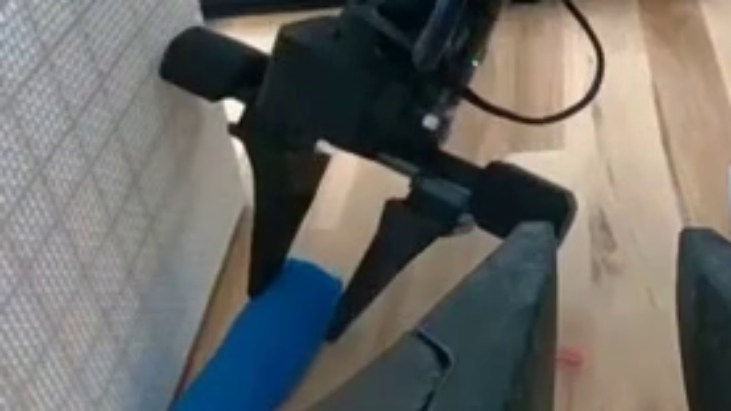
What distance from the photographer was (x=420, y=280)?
1.425 ft

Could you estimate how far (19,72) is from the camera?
300 millimetres

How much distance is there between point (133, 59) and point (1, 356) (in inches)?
5.27

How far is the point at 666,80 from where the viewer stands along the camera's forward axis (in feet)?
1.709

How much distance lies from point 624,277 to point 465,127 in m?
0.164

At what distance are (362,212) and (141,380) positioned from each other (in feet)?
0.501

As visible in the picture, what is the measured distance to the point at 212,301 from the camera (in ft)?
1.515

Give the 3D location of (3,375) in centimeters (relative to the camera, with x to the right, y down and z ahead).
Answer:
(-10.7, 5.1, 29.5)

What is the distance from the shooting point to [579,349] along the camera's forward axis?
0.377 meters

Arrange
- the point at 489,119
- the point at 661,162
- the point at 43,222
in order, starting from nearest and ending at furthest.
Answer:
1. the point at 43,222
2. the point at 661,162
3. the point at 489,119

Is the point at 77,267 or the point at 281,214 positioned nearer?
the point at 77,267

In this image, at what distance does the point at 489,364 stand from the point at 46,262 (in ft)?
0.883

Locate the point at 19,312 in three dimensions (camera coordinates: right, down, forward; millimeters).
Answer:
(-106, 33, 304)

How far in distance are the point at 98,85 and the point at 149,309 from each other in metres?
0.099

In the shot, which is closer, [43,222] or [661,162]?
[43,222]

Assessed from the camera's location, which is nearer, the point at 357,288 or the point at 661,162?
the point at 357,288

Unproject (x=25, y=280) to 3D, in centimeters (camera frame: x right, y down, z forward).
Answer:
(-10.6, 2.3, 30.5)

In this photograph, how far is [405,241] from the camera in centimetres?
36.5

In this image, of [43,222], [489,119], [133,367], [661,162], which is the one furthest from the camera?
[489,119]

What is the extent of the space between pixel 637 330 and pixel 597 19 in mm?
297

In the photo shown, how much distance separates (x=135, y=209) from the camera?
14.84 inches

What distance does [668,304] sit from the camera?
0.383 m

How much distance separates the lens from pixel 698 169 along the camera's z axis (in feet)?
1.464
